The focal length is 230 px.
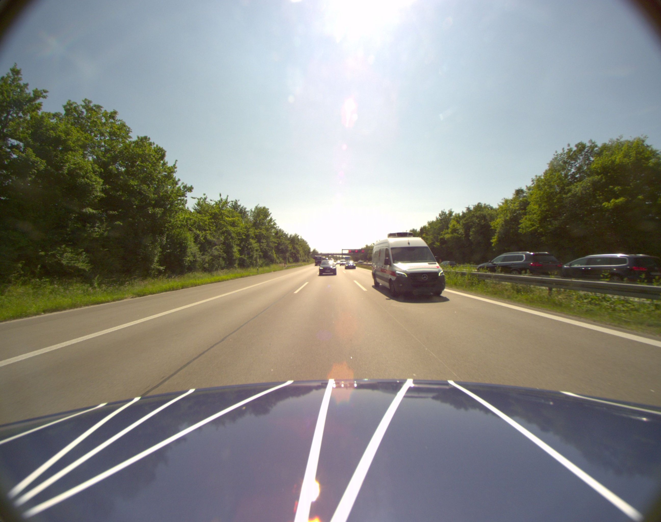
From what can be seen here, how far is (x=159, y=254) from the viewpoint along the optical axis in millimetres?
19043

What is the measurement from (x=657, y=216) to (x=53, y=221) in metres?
47.1

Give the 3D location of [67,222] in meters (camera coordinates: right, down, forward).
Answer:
(-14.38, -2.22, 12.63)

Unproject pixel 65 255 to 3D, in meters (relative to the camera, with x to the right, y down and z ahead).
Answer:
(-14.17, -0.46, 12.35)

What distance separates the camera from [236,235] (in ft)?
114

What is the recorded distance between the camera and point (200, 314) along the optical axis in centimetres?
791

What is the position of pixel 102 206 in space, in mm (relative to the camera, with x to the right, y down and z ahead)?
(-15889, -3986, 16092)

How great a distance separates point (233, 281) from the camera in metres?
21.7

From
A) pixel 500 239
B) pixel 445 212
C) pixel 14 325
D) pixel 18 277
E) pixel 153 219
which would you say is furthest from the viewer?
pixel 445 212

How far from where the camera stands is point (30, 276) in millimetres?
11037

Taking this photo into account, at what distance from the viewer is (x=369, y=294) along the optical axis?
36.2ft

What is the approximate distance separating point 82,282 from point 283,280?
41.5 feet

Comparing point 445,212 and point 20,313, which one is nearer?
point 20,313

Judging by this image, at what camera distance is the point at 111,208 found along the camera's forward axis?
54.9 ft

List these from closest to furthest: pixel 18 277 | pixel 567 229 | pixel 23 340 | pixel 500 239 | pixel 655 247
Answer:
pixel 23 340
pixel 18 277
pixel 655 247
pixel 567 229
pixel 500 239

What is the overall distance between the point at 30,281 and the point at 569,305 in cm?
2196

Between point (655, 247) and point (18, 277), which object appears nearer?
point (18, 277)

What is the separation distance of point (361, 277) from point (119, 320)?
656 inches

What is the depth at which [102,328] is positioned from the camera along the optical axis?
21.4 ft

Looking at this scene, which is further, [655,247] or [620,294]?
[655,247]

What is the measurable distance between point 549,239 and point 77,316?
147 ft

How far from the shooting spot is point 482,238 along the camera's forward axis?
147 ft

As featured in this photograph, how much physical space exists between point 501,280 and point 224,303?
38.9ft
